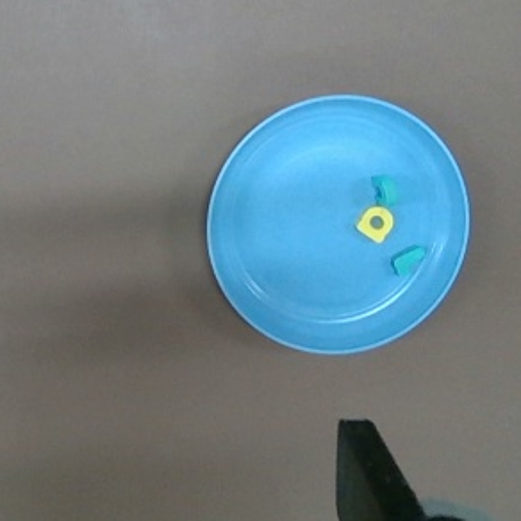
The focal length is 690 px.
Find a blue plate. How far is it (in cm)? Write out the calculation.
Location: (318, 286)
Edge pixels: (207, 224), (468, 224)
Size in the image = 468 − 207 = 261 px
Actual size ≈ 19.6 cm
Distance from the camera = focal length × actual size ÷ size in the image = 690 × 19.6 ÷ 261 = 51.8 cm
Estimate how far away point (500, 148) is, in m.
0.53
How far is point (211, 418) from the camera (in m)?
0.56
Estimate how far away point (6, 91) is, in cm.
51.7
